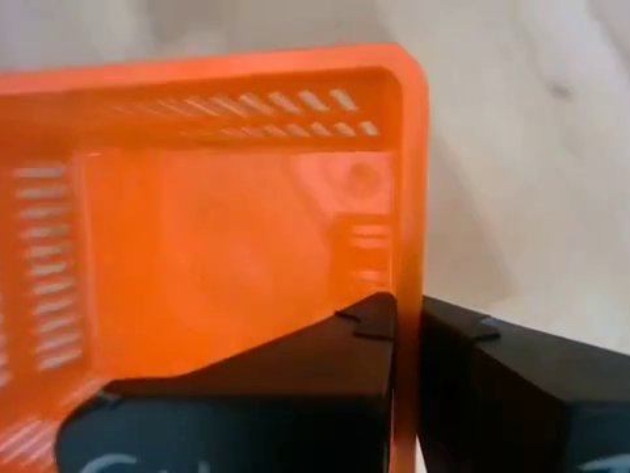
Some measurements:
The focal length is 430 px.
The distance between the lens and the surface at (575,66) is 20.1 cm.
The surface at (452,101) is at a depth of 22.2 cm.
The z-distance from the camera to the surface at (584,259) is 19.8 cm.
The surface at (466,132) appears at a camera distance of 21.9 cm.
Going straight from the surface at (584,259) to the surface at (452,101) covers 10.6 cm.
The camera is separated from the surface at (495,104) by 21.4 cm.
Seen from the camera, the surface at (596,188) lies at a depth of 19.7 cm.
